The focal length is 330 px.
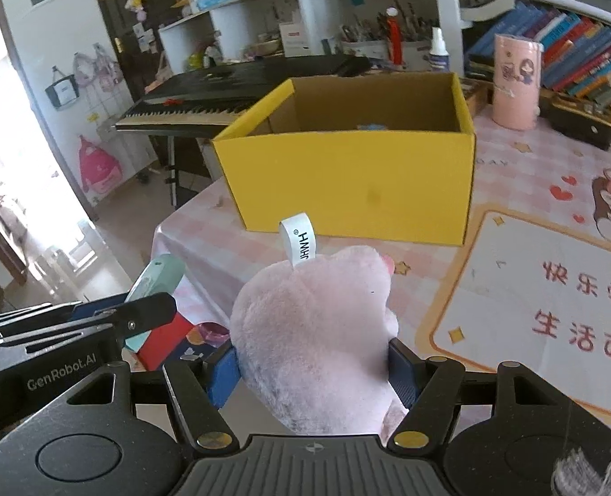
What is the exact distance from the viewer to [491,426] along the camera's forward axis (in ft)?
0.17

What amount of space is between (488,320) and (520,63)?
427 millimetres

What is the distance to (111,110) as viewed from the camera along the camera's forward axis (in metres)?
2.03

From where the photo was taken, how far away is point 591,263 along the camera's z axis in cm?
24.5

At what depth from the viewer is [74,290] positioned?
1661 millimetres

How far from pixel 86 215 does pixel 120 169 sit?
1.502ft

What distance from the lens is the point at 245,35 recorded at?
3.441 feet

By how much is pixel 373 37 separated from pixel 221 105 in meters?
0.45

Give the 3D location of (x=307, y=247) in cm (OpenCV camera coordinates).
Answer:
(0.1, 0.0, 11.8)

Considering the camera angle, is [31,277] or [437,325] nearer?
[437,325]

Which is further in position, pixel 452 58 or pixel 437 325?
pixel 452 58

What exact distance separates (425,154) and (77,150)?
8.271ft

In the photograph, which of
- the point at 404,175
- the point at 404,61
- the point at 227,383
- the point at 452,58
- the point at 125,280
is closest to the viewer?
the point at 227,383

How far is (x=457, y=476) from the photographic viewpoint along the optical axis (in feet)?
0.14

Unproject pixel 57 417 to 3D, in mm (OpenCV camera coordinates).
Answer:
(-54, 35, 50)

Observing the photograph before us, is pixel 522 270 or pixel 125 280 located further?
pixel 125 280

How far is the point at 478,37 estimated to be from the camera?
553mm

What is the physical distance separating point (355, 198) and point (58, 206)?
9.362 ft

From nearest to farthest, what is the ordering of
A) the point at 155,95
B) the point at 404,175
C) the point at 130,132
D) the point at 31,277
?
the point at 404,175 → the point at 130,132 → the point at 155,95 → the point at 31,277

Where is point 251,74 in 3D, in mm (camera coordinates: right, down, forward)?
(-152, -485, 839)

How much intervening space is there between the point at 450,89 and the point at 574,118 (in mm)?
272

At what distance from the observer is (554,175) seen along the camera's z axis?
0.36 m

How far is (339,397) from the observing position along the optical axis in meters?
0.11
